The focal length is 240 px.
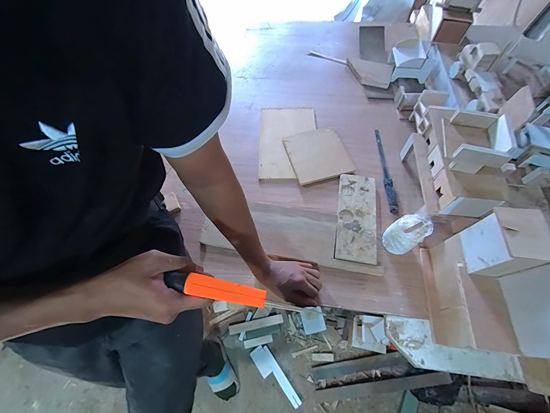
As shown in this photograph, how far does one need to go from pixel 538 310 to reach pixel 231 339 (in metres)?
1.112

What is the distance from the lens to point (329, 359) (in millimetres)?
1077

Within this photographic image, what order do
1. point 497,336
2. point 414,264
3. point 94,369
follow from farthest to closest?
1. point 414,264
2. point 94,369
3. point 497,336

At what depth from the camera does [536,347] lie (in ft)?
1.130

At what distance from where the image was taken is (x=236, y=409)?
101.9 centimetres

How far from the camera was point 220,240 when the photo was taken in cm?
57.5

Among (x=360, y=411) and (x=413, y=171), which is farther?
(x=360, y=411)

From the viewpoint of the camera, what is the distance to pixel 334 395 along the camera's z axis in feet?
3.343

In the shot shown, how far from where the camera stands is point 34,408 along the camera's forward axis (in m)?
1.038

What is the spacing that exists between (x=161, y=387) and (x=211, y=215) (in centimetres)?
34.3

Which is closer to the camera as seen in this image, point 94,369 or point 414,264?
point 94,369

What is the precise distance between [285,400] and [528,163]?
1.185 m

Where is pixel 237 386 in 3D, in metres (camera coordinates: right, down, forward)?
(-0.166, 0.796, 1.053)

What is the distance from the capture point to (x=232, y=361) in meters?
1.106

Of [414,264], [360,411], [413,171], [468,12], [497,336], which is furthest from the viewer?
[360,411]

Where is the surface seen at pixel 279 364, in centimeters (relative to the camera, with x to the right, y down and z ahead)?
(2.2, 71.2, 107.0)

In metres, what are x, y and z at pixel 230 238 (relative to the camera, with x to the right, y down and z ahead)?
(-0.077, 0.056, 0.412)

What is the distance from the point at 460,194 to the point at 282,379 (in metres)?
1.033

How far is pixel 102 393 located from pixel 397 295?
1.321 meters

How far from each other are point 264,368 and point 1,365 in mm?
1241

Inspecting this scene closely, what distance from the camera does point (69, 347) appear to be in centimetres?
39.2

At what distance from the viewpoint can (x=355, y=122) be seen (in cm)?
78.1

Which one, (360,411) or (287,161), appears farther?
(360,411)
